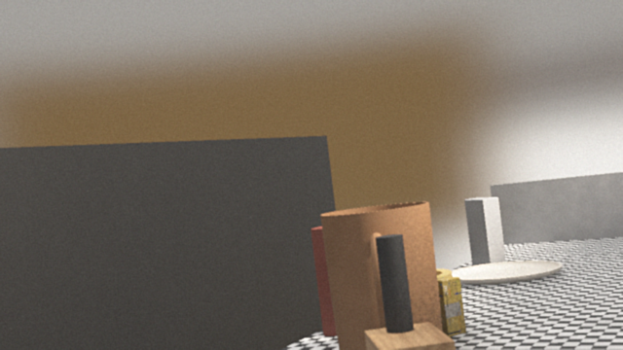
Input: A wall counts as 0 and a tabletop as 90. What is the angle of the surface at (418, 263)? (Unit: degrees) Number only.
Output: 1
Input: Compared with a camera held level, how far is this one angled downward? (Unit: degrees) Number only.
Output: 0
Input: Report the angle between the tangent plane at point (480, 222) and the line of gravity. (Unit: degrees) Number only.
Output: 0
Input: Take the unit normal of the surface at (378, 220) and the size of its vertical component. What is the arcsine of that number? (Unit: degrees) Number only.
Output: 0
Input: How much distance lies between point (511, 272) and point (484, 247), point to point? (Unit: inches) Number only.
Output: 3
